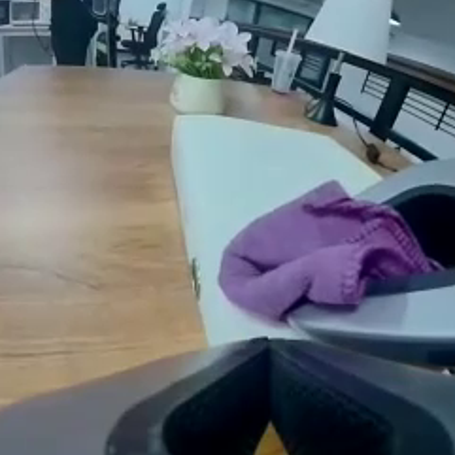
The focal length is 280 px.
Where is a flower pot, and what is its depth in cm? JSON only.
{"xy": [202, 89], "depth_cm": 53.1}
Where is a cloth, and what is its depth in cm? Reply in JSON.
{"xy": [320, 252], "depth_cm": 10.4}
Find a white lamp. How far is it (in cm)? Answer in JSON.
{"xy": [352, 23], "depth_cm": 59.4}
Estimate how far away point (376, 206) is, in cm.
11.9
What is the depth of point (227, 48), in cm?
46.3
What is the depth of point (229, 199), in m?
0.23
